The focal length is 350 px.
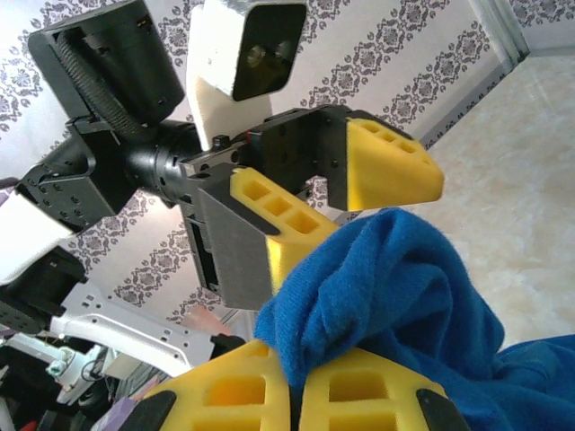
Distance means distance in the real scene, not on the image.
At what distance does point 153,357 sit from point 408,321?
0.443 metres

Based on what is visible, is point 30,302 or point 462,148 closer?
point 30,302

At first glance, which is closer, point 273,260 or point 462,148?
point 273,260

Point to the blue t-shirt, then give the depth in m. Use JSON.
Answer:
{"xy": [395, 296], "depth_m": 0.080}

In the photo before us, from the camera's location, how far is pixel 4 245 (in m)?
0.322

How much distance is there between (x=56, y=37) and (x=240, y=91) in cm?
10.4

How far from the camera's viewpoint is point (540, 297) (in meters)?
0.378

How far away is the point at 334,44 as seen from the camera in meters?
0.673

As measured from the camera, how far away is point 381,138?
195 millimetres

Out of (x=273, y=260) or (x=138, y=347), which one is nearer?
(x=273, y=260)

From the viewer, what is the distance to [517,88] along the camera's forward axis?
0.637 meters

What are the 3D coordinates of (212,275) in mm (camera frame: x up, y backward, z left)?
(-27, -169, 36)

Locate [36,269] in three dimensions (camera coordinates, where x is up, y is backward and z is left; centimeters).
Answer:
(-6.0, -41.3, 29.7)

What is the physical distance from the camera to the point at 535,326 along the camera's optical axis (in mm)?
363

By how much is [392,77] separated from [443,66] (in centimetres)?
11.5

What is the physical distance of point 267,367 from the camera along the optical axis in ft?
0.236

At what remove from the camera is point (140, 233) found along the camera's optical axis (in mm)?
737

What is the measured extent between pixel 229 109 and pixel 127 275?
0.689m
